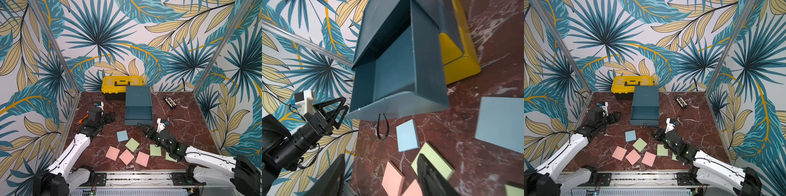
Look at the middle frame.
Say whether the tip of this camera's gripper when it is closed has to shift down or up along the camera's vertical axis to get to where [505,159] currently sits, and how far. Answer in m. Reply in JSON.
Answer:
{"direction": "down", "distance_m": 0.044}

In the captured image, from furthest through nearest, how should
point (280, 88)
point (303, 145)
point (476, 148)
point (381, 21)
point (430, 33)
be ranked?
point (280, 88) > point (303, 145) > point (476, 148) > point (381, 21) > point (430, 33)

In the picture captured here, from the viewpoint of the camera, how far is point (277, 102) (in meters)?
0.51

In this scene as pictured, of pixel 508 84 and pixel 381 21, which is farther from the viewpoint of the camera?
pixel 508 84

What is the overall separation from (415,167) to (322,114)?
0.905 ft

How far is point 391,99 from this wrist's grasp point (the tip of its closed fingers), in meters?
0.05

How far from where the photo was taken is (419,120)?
35.3 centimetres

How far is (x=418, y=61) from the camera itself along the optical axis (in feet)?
0.37

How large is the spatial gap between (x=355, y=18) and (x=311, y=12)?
0.23m

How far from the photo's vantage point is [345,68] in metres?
0.81

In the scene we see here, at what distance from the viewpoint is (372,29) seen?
20.3 cm

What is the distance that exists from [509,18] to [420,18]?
0.767 feet

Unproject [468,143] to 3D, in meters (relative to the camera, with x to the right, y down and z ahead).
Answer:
(0.151, 0.085, 0.245)

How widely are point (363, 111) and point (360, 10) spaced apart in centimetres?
54.9

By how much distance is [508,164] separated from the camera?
0.657ft

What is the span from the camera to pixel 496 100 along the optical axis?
8.77 inches

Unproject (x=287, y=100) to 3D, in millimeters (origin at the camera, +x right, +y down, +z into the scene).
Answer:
(-575, 15, 536)

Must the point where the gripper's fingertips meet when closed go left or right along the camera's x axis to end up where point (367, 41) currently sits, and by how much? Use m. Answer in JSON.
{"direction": "left", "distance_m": 0.040}

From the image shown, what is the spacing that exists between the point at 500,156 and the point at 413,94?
214 mm

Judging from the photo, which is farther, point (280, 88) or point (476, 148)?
point (280, 88)

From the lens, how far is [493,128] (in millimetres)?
216

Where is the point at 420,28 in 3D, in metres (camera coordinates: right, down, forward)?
(0.032, -0.076, 0.133)

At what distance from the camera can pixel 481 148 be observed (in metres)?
0.23

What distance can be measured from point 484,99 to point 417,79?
0.662 ft

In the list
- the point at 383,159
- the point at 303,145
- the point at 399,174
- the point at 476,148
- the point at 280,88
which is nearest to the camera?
the point at 476,148

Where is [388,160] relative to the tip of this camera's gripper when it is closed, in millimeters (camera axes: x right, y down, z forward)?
(-7, 163, 308)

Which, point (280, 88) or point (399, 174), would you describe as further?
point (280, 88)
